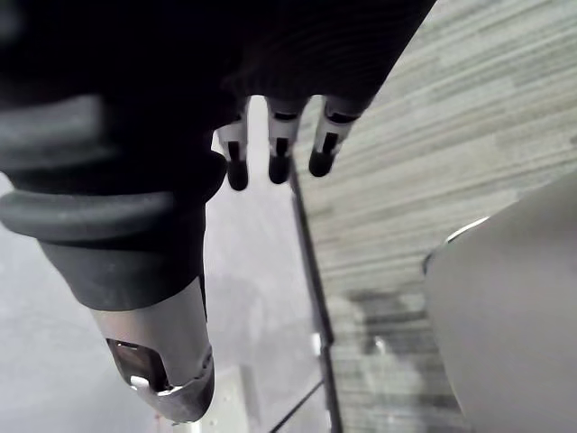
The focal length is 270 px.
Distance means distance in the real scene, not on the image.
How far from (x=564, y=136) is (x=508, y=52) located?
18.3 cm

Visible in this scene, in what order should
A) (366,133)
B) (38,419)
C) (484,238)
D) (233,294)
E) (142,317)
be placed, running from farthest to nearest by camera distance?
1. (366,133)
2. (233,294)
3. (38,419)
4. (484,238)
5. (142,317)

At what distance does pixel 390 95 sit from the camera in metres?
0.585

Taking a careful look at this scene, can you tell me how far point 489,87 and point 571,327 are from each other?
55.2 cm

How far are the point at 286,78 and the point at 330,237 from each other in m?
0.560

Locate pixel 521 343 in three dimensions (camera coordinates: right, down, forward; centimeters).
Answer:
(10.2, 5.1, 11.5)

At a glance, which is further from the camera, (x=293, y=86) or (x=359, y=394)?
(x=359, y=394)

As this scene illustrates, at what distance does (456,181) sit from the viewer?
1.641 feet

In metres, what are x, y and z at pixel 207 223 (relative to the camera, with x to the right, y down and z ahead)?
(-0.099, -0.003, 0.362)

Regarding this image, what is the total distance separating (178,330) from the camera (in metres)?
0.070

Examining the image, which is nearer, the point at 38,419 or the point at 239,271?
the point at 38,419

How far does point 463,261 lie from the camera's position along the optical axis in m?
0.148

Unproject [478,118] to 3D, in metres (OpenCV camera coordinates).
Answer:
(0.356, -0.193, 0.493)

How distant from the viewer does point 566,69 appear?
0.434 metres

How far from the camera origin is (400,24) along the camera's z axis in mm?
60

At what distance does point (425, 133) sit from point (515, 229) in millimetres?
481

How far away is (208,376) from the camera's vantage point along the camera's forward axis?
93 mm

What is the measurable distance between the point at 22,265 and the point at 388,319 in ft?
1.780

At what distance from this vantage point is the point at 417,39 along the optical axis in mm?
570

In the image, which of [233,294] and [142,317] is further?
[233,294]

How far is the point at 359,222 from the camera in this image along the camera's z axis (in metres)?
0.585

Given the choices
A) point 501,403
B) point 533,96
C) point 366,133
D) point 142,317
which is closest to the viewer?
point 142,317

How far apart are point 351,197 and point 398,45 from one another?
548 millimetres
